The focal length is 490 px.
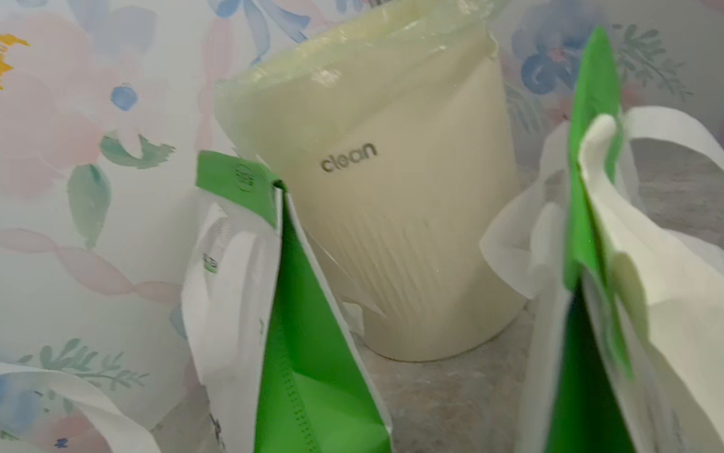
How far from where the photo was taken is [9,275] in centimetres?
51.6

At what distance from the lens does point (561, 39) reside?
0.75 metres

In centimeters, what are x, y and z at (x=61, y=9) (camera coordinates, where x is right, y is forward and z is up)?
(-32.7, 55.5, 22.0)

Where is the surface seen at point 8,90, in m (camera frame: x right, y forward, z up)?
(-0.363, 0.520, 0.129)

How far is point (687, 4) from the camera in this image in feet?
2.07

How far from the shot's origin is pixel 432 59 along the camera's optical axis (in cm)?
35.1

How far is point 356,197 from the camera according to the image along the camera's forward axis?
423mm

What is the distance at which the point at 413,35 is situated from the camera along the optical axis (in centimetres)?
34.9

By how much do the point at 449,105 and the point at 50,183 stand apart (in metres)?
0.44

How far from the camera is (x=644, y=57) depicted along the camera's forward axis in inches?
27.19

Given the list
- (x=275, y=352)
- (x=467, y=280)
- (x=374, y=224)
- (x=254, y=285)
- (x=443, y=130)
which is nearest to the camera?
(x=254, y=285)

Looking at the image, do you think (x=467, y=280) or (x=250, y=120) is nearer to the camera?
(x=250, y=120)

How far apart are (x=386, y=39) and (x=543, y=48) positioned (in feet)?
1.68

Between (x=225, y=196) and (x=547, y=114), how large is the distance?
0.62 metres

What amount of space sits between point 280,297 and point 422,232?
0.15 meters

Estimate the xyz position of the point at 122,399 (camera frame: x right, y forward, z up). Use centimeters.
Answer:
(-29.2, 59.5, -20.0)

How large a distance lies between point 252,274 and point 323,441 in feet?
0.42

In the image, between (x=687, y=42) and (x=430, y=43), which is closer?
(x=430, y=43)

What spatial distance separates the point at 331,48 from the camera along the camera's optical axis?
58.9 centimetres

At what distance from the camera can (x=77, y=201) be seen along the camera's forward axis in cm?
56.3

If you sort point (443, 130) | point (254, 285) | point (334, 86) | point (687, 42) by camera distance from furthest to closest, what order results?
point (687, 42), point (443, 130), point (334, 86), point (254, 285)

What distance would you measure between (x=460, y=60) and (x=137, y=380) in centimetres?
51.7
